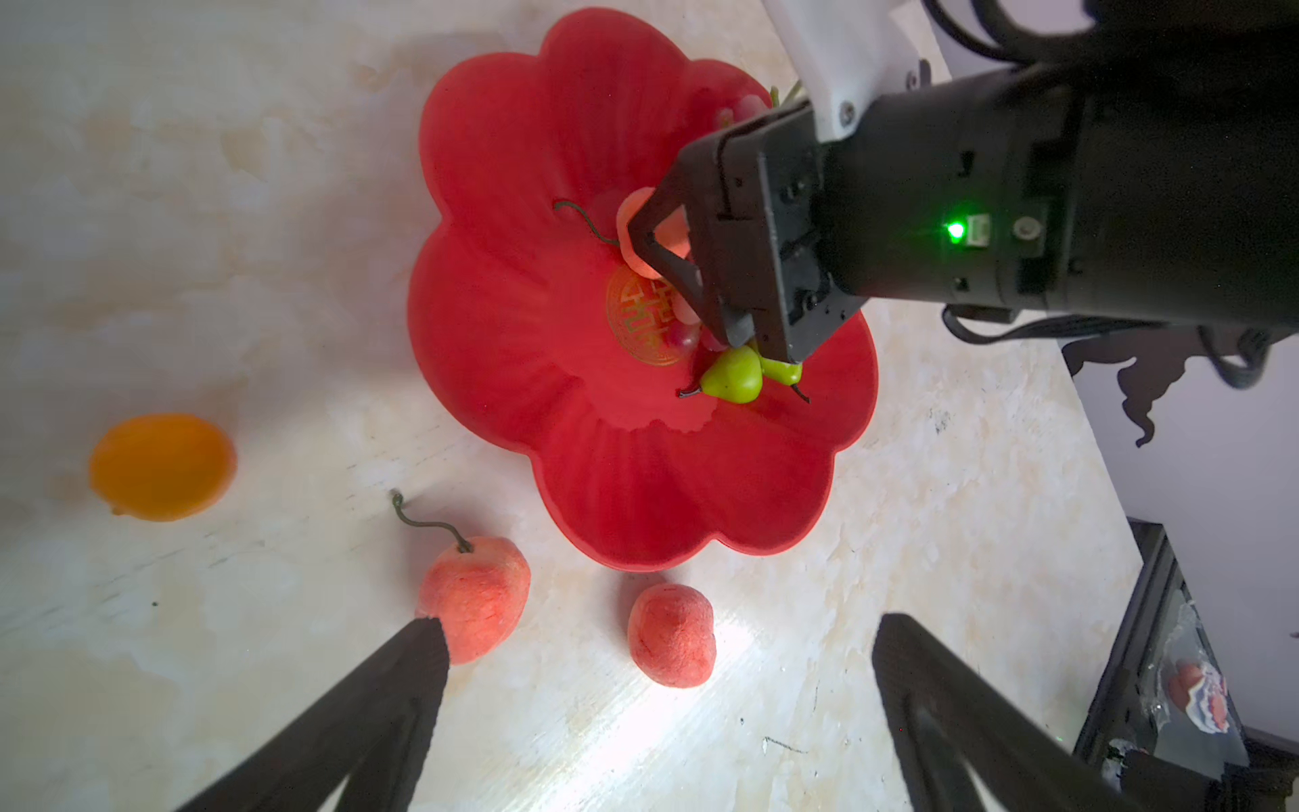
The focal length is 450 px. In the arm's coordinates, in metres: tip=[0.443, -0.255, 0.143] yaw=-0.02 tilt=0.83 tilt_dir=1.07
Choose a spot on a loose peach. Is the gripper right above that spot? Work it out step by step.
Loose peach: pixel (473, 603)
Where the gripper would land: (537, 580)
Offset right in the picture ≈ -0.025 m
Offset up in the picture ≈ -0.004 m
Picture right, in the arm's axes = (cos(yaw), sin(yaw)) = (cos(-0.02), sin(-0.02)) = (1.000, -0.020)
Picture up, in the arm's axes = (-sin(yaw), cos(yaw)) = (0.020, 1.000)
Move = offset right × picture right + offset up × picture up = -0.025 × (1.000, -0.020) + (-0.004) × (0.020, 1.000) = (-0.025, -0.004) m
Goal = tip + move = (0.443, -0.255) + (-0.025, -0.004) = (0.418, -0.259) m
Length of the move = √((-0.025)² + (-0.004)²) = 0.025 m
Lined up (within 0.02 m)? 0.025 ≥ 0.02, so no
